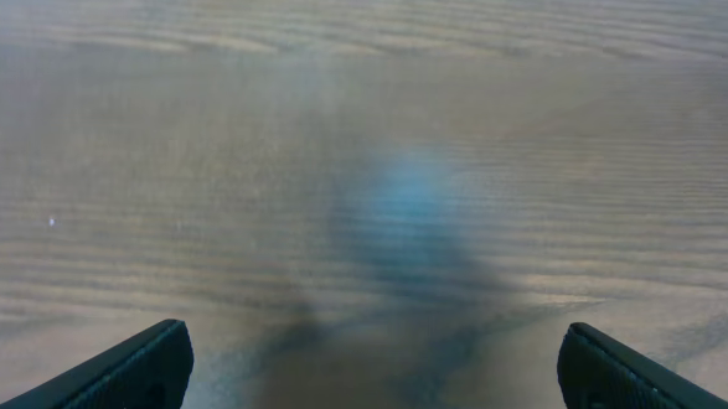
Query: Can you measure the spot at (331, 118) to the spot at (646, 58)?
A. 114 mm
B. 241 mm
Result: B.
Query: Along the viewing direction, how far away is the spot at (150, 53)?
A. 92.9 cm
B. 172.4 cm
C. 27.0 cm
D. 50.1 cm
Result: C.
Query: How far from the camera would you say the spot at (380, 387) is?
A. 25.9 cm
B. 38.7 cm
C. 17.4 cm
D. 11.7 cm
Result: C.
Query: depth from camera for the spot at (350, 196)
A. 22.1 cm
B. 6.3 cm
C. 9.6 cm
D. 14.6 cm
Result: A.
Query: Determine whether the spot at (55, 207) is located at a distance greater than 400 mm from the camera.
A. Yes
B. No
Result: B.
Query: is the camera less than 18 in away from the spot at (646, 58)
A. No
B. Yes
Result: B.
